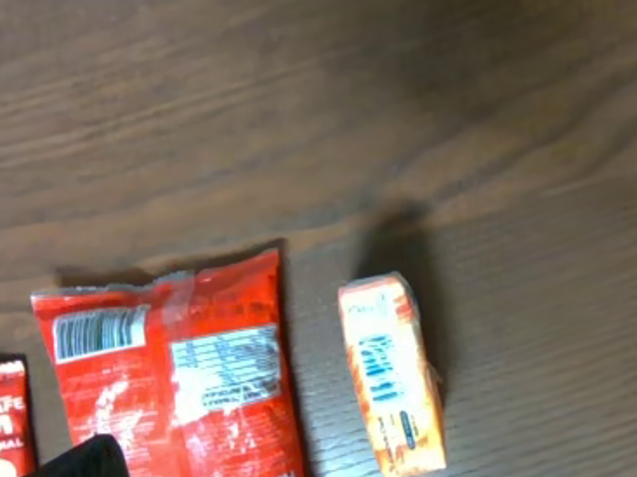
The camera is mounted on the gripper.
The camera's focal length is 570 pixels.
1. Need the orange box's length. Measure in centimeters. Answer in JSON.
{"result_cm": 7.6}
2. Any idea how wide the orange box is? Measure in centimeters. Answer in JSON.
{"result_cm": 2.9}
3. Straight-line distance, the orange box seen at (394, 399) to the red pouch seen at (186, 418)? Measure in centimeters. Answer in JSON.
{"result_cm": 9.1}
